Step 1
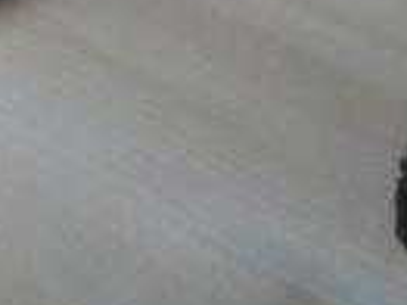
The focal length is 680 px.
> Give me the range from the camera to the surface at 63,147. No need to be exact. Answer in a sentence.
The surface at 63,147 sits 14 centimeters from the camera.
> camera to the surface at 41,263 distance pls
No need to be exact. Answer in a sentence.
Measured from the camera, the surface at 41,263 is 13 centimeters away.
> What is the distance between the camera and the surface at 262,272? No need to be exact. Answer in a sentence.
The surface at 262,272 lies at roughly 14 centimeters from the camera.
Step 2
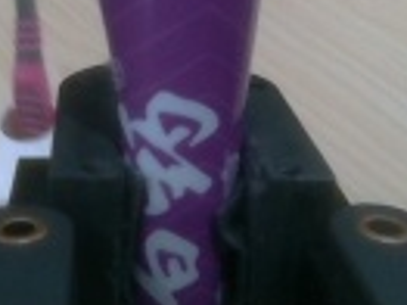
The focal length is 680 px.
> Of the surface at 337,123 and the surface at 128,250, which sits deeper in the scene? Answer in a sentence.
Of the pair the surface at 337,123 and the surface at 128,250, the one farther out is the surface at 337,123.
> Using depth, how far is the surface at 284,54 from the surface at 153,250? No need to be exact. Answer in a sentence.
The distance from the surface at 284,54 to the surface at 153,250 is 32 centimeters.
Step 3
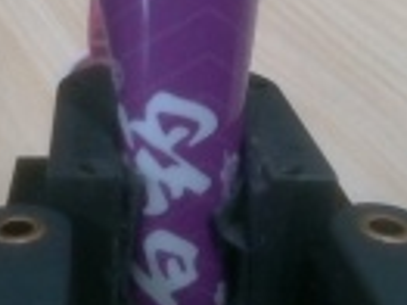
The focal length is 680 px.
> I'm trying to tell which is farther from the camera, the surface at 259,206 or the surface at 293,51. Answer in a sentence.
Ranking the surface at 259,206 and the surface at 293,51 by depth, the farther comes out as the surface at 293,51.
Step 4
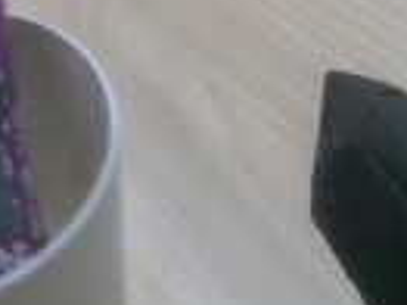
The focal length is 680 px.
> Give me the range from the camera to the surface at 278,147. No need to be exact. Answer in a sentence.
The surface at 278,147 sits 26 centimeters from the camera.
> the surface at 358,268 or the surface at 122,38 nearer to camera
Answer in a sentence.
Comparing how far the surface at 358,268 and the surface at 122,38 are from the camera, the nearer is the surface at 358,268.
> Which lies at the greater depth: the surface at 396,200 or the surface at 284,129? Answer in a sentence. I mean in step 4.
Looking at the surface at 396,200 and the surface at 284,129, the one further back is the surface at 284,129.
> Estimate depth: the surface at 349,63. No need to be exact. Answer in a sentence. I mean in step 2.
The surface at 349,63 lies at roughly 39 centimeters from the camera.
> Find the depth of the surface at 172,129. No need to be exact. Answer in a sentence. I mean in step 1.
The image puts the surface at 172,129 at a depth of 15 centimeters.
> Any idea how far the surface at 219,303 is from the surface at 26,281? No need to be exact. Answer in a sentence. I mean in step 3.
The direct distance between the surface at 219,303 and the surface at 26,281 works out to 3 centimeters.
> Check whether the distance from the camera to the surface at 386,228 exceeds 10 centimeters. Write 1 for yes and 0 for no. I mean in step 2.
0
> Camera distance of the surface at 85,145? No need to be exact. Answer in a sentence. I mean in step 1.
From the lens, the surface at 85,145 is about 14 centimeters away.
